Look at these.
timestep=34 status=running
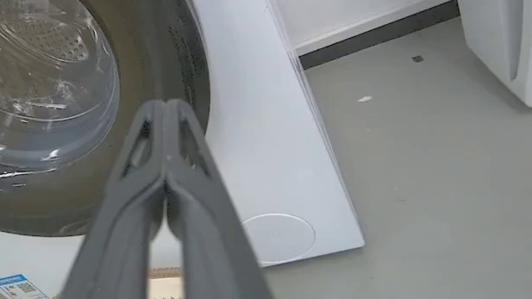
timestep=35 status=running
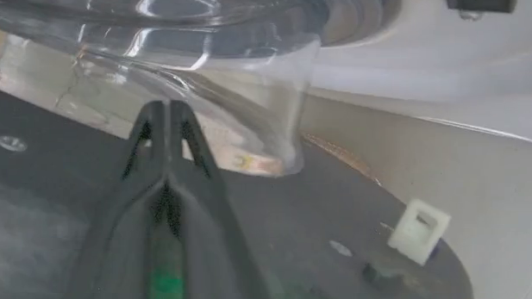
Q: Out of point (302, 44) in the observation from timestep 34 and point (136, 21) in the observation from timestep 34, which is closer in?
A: Point (302, 44) in the observation from timestep 34 and point (136, 21) in the observation from timestep 34 differ in depth, and the closer of them is point (136, 21) in the observation from timestep 34.
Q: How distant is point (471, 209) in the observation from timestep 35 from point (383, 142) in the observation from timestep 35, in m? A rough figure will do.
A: As the crow flies, point (383, 142) in the observation from timestep 35 to point (471, 209) in the observation from timestep 35 is 0.13 meters.
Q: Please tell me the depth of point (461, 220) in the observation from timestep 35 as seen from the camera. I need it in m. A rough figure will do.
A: The camera's distance to point (461, 220) in the observation from timestep 35 comes out to 0.61 meters.
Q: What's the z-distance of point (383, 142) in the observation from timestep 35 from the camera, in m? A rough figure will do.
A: The distance from the camera to point (383, 142) in the observation from timestep 35 is 0.65 meters.
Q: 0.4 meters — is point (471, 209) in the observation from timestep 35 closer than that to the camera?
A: Nope.
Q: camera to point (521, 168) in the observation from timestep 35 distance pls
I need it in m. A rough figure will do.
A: Point (521, 168) in the observation from timestep 35 has a depth from the camera of 0.59 meters.
